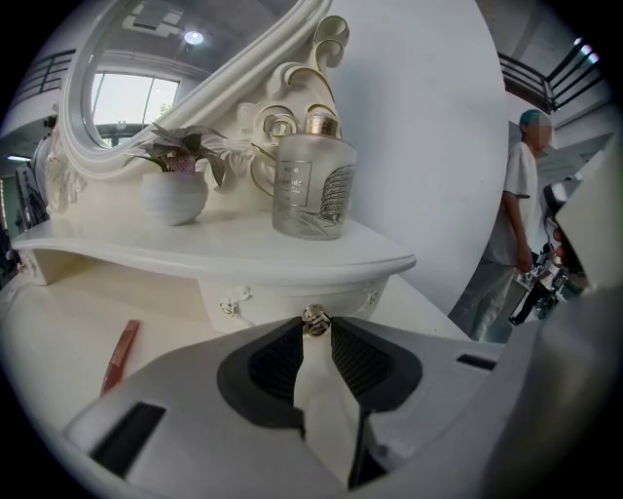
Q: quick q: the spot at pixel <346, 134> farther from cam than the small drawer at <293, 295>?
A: yes
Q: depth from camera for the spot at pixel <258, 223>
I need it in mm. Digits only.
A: 130
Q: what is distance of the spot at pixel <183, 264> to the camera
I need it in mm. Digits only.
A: 63
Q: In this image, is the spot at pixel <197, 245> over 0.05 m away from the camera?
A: yes
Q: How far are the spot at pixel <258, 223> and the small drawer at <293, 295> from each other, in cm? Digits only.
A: 7.2
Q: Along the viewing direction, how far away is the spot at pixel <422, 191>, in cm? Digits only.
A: 33.8
